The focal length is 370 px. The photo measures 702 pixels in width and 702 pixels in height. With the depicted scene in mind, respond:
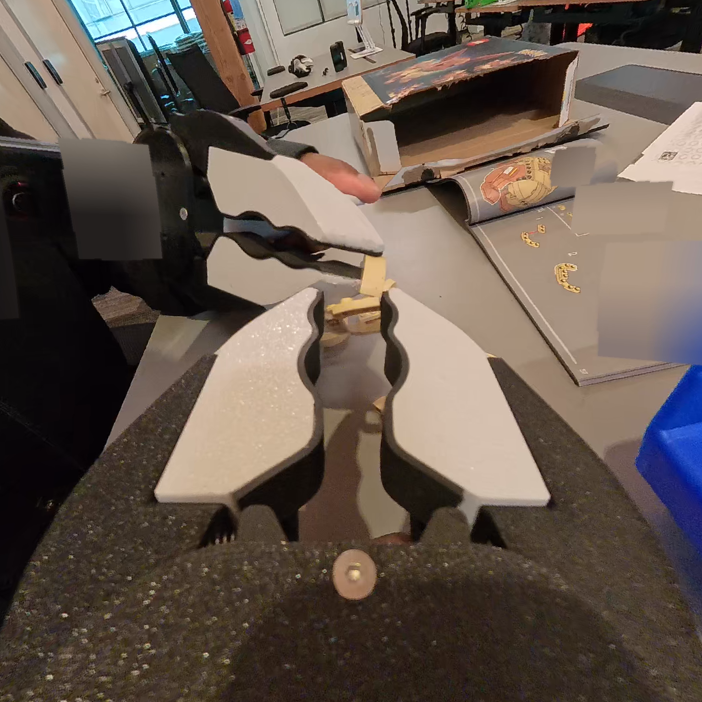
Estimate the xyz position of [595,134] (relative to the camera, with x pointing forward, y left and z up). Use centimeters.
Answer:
(39.6, -27.8, 24.7)

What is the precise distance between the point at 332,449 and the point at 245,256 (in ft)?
0.386

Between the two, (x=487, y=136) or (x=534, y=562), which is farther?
(x=487, y=136)

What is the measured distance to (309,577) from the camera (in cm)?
5.2

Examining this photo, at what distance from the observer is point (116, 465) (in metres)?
0.069

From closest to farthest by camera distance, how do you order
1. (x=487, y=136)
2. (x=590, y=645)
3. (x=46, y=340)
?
(x=590, y=645), (x=46, y=340), (x=487, y=136)

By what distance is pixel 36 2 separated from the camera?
8.622 ft

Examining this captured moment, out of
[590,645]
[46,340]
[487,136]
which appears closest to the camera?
[590,645]

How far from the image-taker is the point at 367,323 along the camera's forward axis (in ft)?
0.449

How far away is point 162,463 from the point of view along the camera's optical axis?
0.229 feet

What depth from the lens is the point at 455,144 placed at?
1.558 feet

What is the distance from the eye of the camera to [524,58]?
41.7 centimetres

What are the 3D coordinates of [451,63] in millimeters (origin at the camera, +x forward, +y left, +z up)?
(497, -145, 419)

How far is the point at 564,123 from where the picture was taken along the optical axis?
1.398 ft

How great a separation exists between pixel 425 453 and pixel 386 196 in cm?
40.7

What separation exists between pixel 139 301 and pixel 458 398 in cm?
234.0

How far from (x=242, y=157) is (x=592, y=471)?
0.156m

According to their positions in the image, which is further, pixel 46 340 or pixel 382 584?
pixel 46 340

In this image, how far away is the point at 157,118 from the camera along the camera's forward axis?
5.121 feet

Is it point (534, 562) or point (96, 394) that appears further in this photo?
point (96, 394)

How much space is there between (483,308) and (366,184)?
13.7 centimetres

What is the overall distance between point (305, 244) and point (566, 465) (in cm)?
14.6

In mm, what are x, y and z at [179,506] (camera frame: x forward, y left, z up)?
(64, 28, -25)
